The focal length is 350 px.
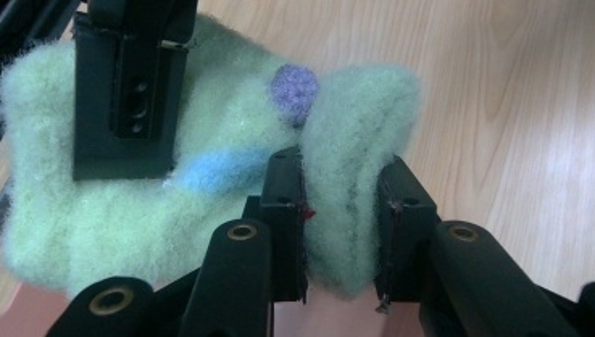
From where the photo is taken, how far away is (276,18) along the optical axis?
1.035 ft

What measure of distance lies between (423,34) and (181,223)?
24.5 centimetres

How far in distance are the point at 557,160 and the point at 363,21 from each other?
17.2cm

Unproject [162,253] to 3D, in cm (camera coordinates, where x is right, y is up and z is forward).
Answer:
(-3.3, -2.1, 8.4)

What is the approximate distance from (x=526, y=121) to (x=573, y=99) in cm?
3.0

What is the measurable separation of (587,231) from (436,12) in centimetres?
18.1

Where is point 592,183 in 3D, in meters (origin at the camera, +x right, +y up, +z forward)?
(0.168, -0.008, 0.196)

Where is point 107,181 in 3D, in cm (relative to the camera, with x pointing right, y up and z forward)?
(-5.0, -0.3, 9.2)

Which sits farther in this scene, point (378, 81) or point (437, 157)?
point (437, 157)

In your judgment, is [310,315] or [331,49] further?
[331,49]

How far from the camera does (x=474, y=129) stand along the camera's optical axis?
227mm

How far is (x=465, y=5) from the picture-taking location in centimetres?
26.1

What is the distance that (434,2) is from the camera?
27.0cm

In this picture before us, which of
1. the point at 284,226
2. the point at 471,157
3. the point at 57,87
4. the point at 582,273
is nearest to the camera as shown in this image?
the point at 284,226

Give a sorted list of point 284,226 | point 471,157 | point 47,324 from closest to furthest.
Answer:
point 284,226
point 471,157
point 47,324

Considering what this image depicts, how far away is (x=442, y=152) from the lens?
228 millimetres

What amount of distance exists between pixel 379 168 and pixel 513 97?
0.190 meters

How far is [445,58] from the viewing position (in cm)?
25.0

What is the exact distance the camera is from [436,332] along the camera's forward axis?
6.7 centimetres

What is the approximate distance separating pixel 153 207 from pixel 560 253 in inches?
8.27

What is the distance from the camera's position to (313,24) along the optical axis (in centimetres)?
30.0

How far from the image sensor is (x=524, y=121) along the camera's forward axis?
0.219 meters

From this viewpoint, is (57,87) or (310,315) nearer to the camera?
(57,87)
